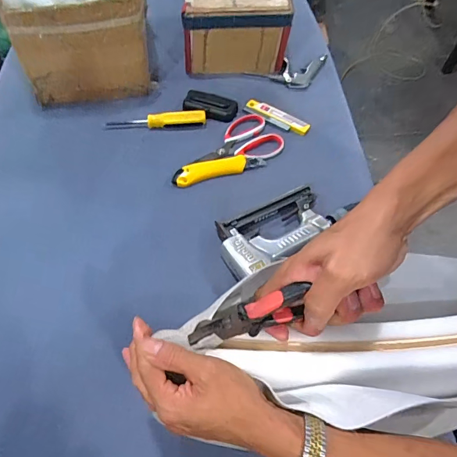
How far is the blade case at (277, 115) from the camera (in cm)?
73.0
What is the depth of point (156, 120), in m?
0.714
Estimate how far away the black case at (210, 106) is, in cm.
74.8
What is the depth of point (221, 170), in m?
0.664
